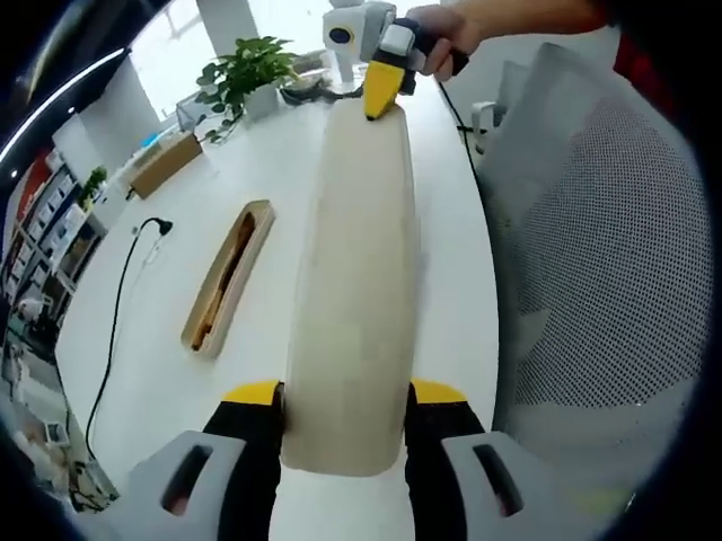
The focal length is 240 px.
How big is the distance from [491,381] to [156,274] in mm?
524

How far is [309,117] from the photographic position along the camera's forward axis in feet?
1.989

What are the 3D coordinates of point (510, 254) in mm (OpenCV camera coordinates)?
(194, -24, 250)

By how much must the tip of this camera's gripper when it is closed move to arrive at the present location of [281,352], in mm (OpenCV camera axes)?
(-70, 29, 101)

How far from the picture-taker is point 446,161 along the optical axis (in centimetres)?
36.4

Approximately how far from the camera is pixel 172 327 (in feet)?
0.858

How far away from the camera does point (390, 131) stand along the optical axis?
135mm

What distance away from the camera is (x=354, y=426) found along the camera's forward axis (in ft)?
0.284

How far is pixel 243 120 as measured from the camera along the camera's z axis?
76.3 centimetres

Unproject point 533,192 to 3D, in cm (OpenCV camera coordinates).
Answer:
(21.1, -9.6, 21.1)

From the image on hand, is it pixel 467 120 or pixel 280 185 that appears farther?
pixel 467 120

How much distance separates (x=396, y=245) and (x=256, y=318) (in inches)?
8.04

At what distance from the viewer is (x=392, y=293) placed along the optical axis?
0.325ft

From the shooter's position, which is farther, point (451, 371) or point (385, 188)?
point (451, 371)

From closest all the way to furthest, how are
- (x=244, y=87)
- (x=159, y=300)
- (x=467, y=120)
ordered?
(x=159, y=300)
(x=244, y=87)
(x=467, y=120)

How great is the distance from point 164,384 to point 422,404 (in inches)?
12.52

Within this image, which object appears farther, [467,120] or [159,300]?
[467,120]

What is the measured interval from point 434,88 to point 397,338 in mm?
997

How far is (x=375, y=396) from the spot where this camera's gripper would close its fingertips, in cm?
3.6

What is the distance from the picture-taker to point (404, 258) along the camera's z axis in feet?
0.339

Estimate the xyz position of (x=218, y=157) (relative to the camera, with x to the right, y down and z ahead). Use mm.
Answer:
(-411, -354, 580)

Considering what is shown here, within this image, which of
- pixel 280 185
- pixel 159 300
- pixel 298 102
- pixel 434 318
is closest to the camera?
pixel 434 318

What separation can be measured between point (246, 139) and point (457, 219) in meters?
0.673

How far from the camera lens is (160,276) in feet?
1.065

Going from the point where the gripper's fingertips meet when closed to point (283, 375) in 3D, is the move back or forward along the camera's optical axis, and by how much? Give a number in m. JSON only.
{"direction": "forward", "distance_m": 0.087}

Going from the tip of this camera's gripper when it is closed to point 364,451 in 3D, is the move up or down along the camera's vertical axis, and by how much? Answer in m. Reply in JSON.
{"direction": "down", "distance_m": 0.028}

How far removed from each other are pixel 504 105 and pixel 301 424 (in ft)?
5.360
